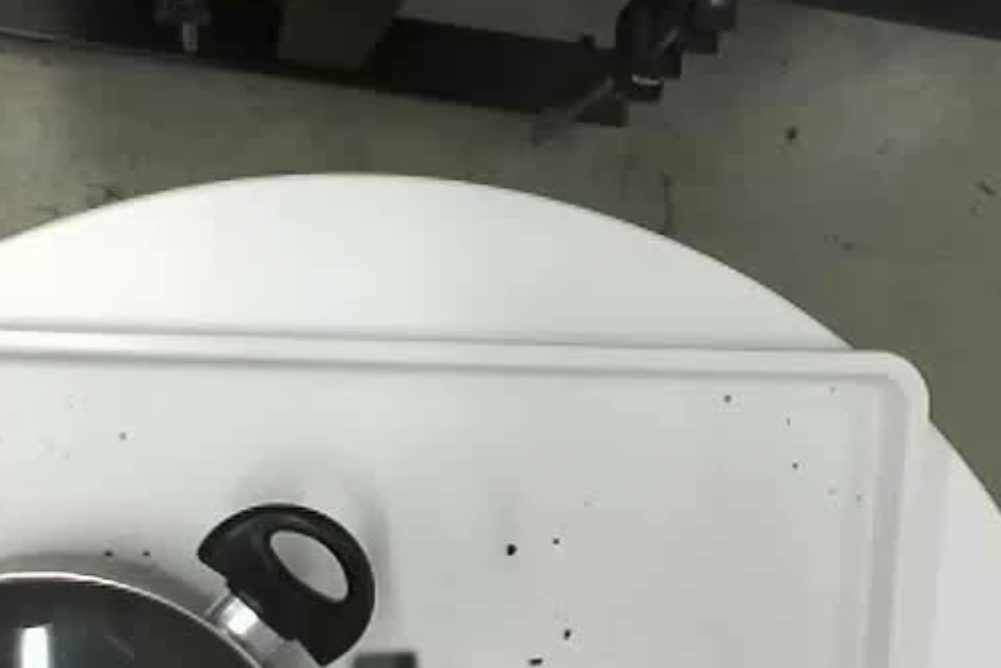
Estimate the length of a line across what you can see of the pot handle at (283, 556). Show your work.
True size ≈ 8.0 cm
Endpoints: (237, 514), (364, 631)
Size in the image = √((364 - 237)² + (631 - 514)²) = 173 px
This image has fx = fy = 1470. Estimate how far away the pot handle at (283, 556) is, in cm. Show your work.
Depth = focal length · true size / size in the image = 1470 · 8.0 / 173 = 68.0 cm
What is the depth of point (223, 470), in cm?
77.4
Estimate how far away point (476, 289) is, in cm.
79.3
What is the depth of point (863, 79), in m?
1.69
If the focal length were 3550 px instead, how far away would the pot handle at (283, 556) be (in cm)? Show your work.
Depth = focal length · true size / size in the image = 3550 · 8.0 / 173 = 164.2 cm
